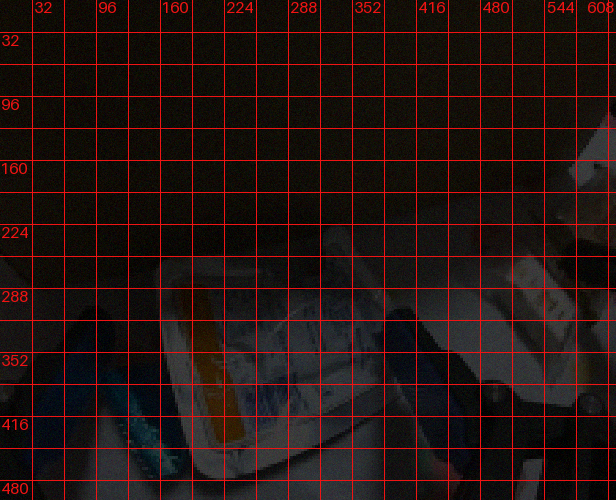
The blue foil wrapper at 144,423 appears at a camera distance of 3 inches.
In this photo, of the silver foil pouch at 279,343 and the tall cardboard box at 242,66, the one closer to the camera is the tall cardboard box.
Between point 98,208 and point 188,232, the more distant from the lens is point 188,232.
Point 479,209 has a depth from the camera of 7 inches.
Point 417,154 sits 5 inches from the camera.
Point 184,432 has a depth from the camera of 3 inches.
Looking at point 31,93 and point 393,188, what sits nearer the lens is point 31,93.
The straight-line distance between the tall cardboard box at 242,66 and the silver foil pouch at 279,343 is 3 inches.
